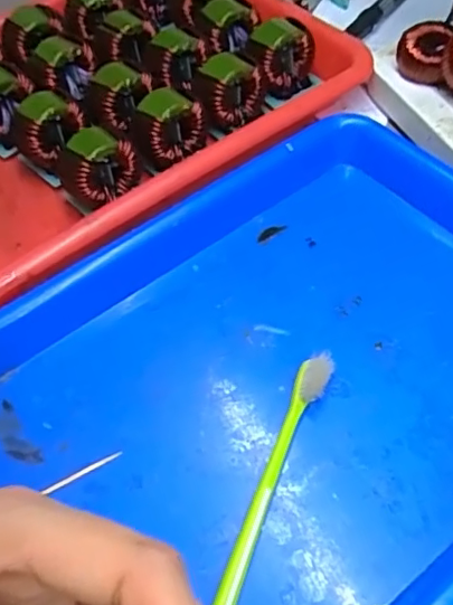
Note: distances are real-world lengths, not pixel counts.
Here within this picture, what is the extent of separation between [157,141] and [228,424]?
188 mm

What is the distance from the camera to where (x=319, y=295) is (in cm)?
36.1

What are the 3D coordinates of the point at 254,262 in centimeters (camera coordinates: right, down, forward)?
(1.8, -2.4, 38.0)

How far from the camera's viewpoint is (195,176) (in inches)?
15.21

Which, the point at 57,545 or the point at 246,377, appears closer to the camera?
the point at 57,545

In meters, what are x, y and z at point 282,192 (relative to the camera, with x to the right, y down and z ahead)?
(0.037, -0.070, 0.407)

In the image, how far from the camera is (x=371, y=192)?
15.93 inches

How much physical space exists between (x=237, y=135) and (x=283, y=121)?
34 mm

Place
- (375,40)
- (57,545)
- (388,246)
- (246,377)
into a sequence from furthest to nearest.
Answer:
(375,40) > (388,246) > (246,377) > (57,545)

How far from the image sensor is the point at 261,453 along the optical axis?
30.5cm

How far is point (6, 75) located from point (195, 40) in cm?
13.1

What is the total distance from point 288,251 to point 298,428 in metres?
0.120

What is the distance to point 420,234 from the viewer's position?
1.253 ft

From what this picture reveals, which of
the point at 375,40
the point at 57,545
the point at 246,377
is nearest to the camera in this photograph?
the point at 57,545

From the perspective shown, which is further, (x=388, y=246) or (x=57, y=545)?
(x=388, y=246)

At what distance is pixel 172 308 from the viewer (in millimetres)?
367

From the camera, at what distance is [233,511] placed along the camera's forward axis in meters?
0.289

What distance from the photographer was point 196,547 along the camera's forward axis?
0.924ft

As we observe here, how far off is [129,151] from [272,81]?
12.5 cm

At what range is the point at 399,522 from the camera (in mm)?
278

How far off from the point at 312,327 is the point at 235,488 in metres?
0.100

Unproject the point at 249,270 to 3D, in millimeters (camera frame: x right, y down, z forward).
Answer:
(15, -19, 377)

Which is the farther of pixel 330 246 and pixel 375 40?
pixel 375 40
